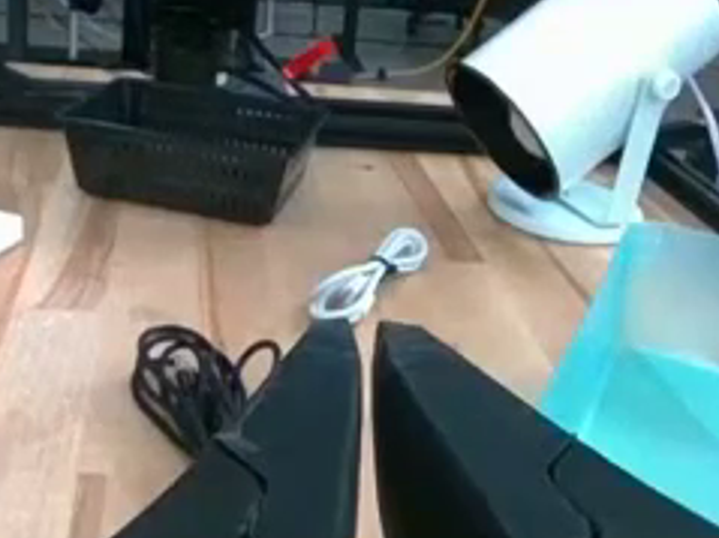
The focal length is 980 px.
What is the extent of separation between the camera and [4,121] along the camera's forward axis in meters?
0.716

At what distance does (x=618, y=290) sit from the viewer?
47.8 cm

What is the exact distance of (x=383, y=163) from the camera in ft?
2.411

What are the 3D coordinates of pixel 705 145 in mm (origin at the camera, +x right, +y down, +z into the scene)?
(282, -102, 817)

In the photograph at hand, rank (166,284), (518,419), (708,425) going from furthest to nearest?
1. (166,284)
2. (708,425)
3. (518,419)

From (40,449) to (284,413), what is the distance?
32.6cm

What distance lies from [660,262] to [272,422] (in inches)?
17.50

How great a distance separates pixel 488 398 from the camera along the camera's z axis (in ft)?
0.283

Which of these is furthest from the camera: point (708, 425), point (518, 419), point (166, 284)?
point (166, 284)

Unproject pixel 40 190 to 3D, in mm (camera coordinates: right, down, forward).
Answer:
(-203, -50, 609)

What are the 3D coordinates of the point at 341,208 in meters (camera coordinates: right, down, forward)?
(-0.013, -0.040, 0.643)

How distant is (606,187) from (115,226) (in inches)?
13.10

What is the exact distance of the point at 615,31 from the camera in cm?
59.6

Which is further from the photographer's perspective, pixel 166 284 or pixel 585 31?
pixel 585 31

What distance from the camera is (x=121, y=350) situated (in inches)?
17.85

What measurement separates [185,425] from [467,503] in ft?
1.072

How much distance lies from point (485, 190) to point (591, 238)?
0.306 ft

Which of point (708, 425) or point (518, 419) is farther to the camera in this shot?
point (708, 425)

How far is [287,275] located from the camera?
21.44 inches

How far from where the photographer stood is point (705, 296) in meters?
0.497

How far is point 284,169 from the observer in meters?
0.588

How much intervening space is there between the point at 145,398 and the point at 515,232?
0.309 metres
